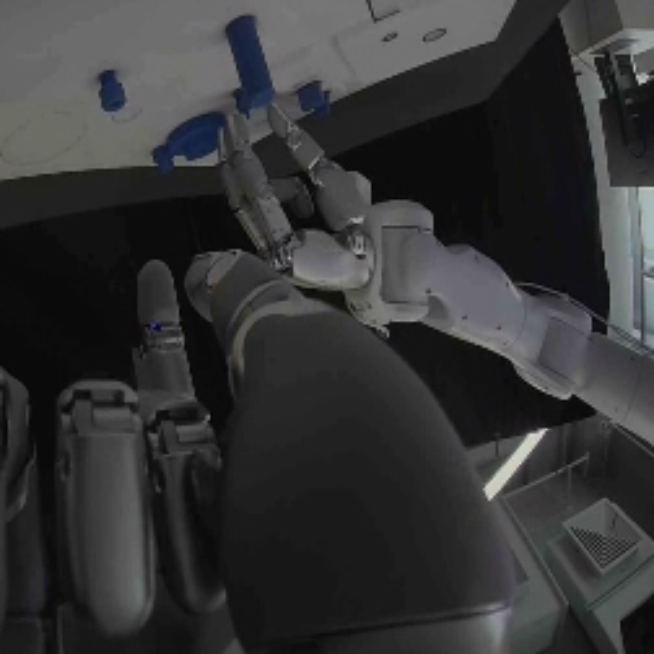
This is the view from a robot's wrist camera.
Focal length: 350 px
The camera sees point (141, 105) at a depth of twenty centimetres.
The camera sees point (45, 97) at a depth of twelve centimetres.
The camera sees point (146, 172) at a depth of thirty-five centimetres.
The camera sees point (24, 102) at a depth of thirteen centimetres.
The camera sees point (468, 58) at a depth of thirty-nine centimetres.
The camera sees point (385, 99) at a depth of forty-eight centimetres.
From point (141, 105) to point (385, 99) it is thirty-eight centimetres.
